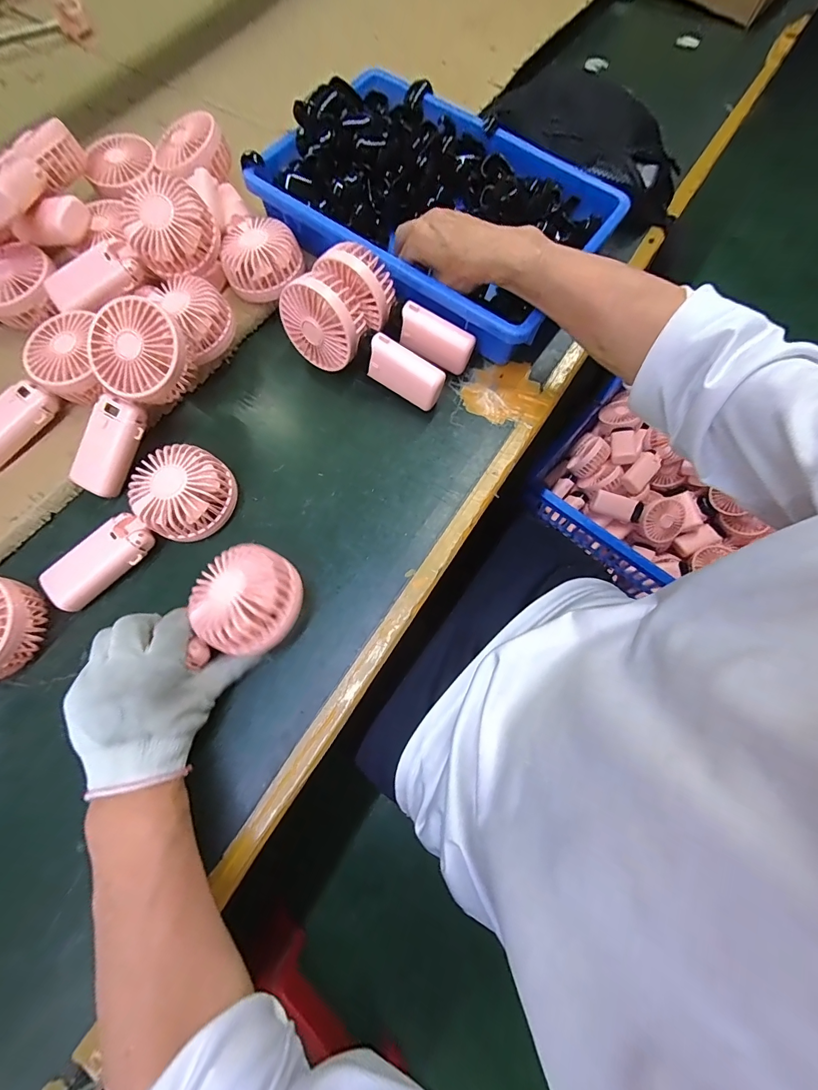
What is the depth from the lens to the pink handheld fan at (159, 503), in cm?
37.3
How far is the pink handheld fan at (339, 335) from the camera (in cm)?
41.8
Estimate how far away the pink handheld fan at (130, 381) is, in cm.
38.7
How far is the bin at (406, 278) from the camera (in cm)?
45.3
